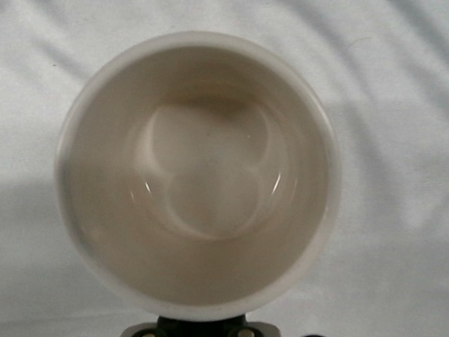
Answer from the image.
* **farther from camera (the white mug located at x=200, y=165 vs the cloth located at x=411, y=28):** The cloth
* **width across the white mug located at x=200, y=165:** 0.10 metres
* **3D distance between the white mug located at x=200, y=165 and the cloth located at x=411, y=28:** 0.18 metres
